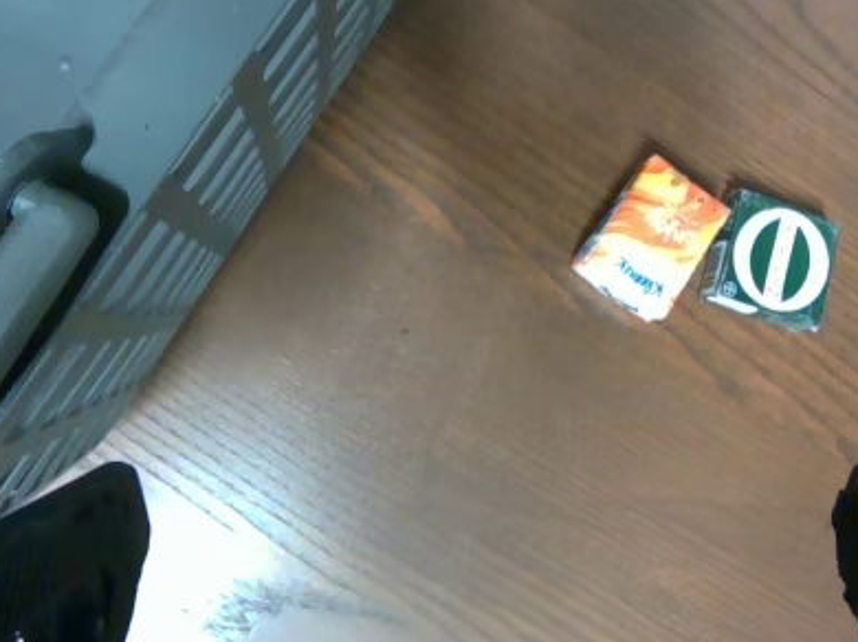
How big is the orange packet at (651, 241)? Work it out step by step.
True size ≈ 7.6 cm
Edge pixels: (612, 297), (694, 183)
Size in the image = √((694 − 612)² + (297 − 183)²) = 140 px
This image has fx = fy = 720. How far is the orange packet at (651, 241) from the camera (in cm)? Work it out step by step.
Distance = focal length × true size ÷ size in the image = 720 × 7.6 ÷ 140 = 39.1 cm
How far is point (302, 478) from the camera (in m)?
0.357
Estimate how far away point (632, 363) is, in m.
0.393
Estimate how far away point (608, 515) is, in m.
0.380
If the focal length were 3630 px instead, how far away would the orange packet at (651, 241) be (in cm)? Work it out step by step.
Distance = focal length × true size ÷ size in the image = 3630 × 7.6 ÷ 140 = 197.1 cm
